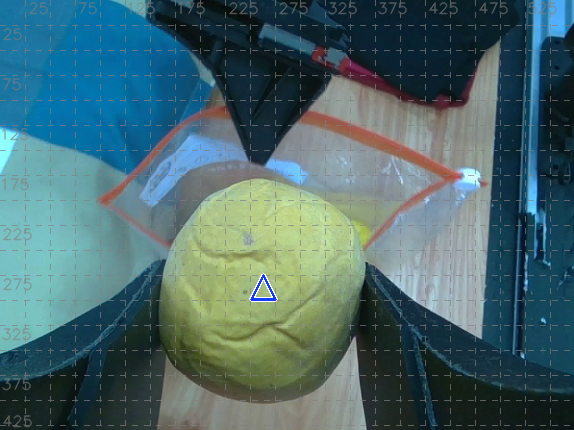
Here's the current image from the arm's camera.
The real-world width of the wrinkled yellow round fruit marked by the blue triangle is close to 5.5 cm.
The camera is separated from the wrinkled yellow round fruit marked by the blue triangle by 11.5 cm.
